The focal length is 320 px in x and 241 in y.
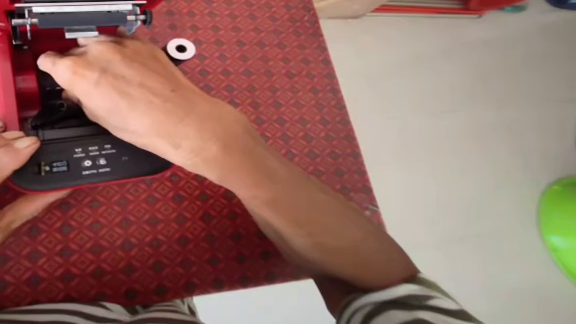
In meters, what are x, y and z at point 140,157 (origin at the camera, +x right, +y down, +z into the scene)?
(-0.087, 0.003, 0.214)

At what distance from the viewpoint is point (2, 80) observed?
0.517 ft

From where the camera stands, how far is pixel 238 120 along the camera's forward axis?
194 millimetres

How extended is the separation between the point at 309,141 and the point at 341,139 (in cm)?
4.4

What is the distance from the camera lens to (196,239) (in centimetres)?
34.9

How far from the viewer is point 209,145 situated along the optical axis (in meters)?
0.181

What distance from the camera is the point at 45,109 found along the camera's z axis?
0.626ft

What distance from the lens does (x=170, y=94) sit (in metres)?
0.171

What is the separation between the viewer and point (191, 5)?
0.342 meters

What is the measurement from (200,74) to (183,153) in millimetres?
212

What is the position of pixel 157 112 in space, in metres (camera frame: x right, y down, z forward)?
(-0.059, -0.029, 0.165)

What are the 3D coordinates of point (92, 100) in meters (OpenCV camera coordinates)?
(-0.097, -0.038, 0.158)

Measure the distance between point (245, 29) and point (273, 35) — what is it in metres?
0.038

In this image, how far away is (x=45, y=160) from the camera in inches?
6.78

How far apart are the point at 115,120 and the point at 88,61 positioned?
49 mm

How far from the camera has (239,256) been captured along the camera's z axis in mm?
379
